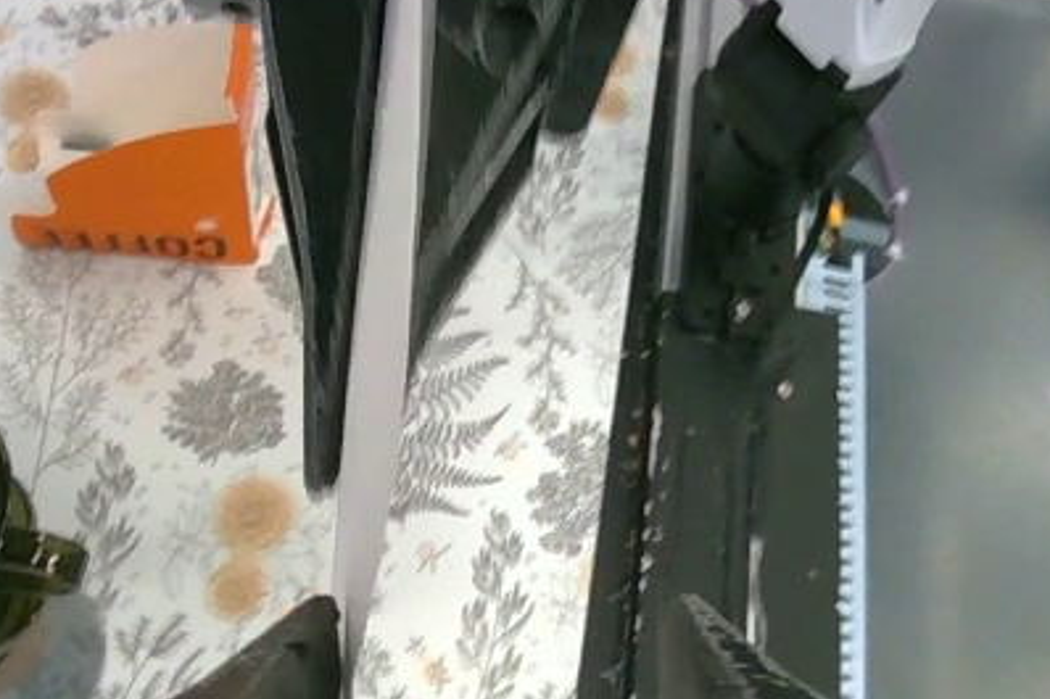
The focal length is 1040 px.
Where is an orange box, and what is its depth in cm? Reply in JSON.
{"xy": [156, 146], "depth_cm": 46.9}
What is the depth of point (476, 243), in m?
0.19
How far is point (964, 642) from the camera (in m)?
0.57
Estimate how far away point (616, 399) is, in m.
0.60
